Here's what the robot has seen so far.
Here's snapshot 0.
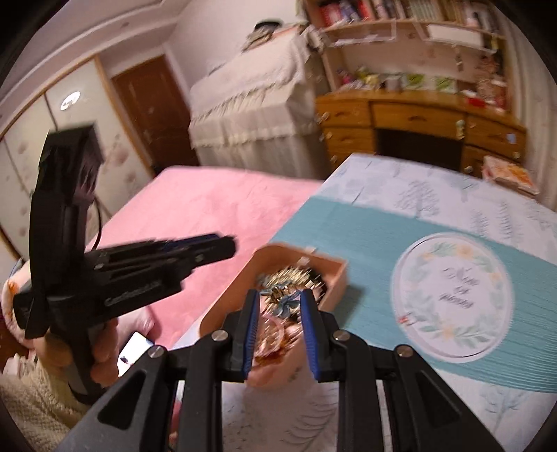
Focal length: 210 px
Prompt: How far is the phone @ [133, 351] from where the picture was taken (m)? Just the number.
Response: 0.394

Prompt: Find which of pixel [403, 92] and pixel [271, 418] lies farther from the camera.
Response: pixel [403, 92]

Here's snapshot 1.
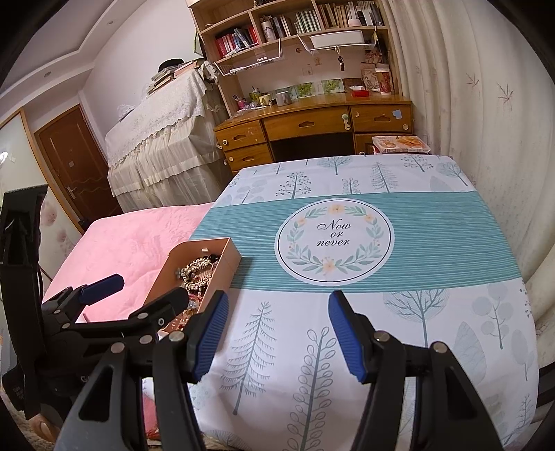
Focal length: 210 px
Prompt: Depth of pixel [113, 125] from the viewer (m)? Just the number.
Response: 1.588

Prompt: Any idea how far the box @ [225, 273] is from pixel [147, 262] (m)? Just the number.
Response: 0.541

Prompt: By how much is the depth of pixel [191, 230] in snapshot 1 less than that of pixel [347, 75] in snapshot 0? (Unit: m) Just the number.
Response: 0.350

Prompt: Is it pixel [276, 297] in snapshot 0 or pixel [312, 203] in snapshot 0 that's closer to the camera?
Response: pixel [276, 297] in snapshot 0

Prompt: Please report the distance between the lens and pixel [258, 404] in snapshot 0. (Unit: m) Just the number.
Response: 0.195

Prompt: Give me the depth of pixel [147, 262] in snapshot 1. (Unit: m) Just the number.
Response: 0.680

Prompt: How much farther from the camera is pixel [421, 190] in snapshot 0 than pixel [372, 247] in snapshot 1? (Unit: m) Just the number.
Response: 0.049

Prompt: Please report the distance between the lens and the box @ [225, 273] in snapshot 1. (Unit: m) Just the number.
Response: 0.324

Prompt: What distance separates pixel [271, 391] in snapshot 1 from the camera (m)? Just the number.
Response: 0.198

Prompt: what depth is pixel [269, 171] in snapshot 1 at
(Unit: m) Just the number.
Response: 0.596

